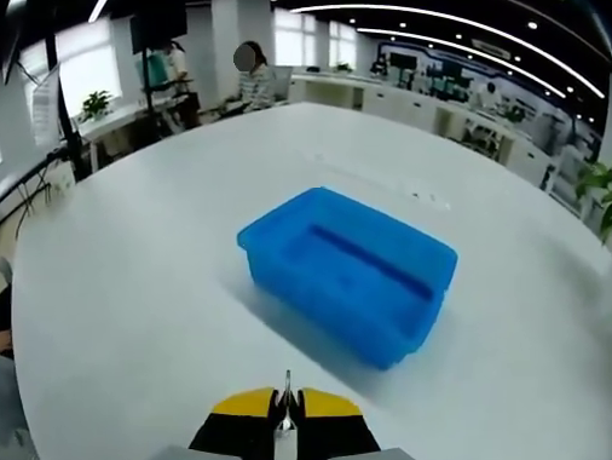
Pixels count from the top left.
What's the straight distance from the surface at (405, 213) over to the surface at (272, 279)? Measure in centimetres. 23.0
I want to know how far the surface at (338, 251) is from the camera. Measure in centimetres. 27.2
Please tell me whether the surface at (373, 277) or the surface at (272, 279) is farther from the camera. surface at (373, 277)
